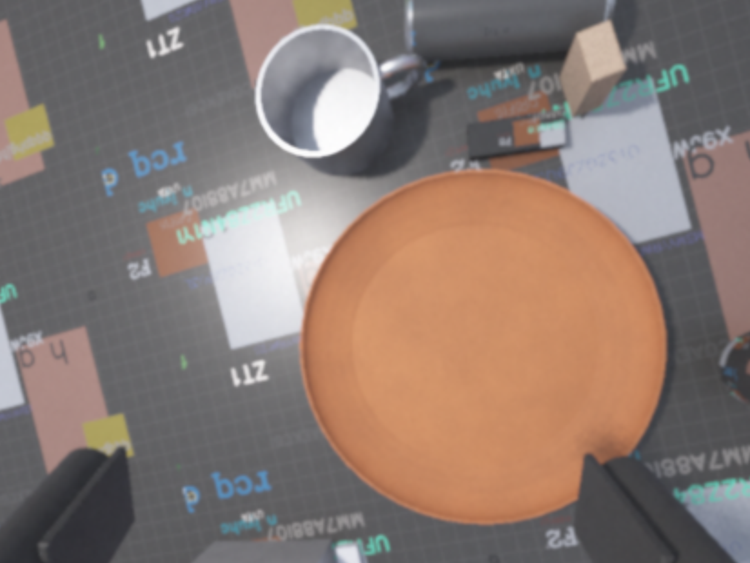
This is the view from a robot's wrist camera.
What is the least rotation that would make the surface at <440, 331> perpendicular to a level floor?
Roughly 90 deg.
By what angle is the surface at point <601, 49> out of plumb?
Roughly 90 deg.
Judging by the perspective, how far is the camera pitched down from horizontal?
Roughly 80 deg.
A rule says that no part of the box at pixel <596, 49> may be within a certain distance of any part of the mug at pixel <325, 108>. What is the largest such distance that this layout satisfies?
Roughly 3.7 inches.
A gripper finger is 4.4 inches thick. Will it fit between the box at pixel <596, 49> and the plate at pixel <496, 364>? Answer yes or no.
No.
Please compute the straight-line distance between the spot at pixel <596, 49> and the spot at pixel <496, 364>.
Roughly 8.6 inches.
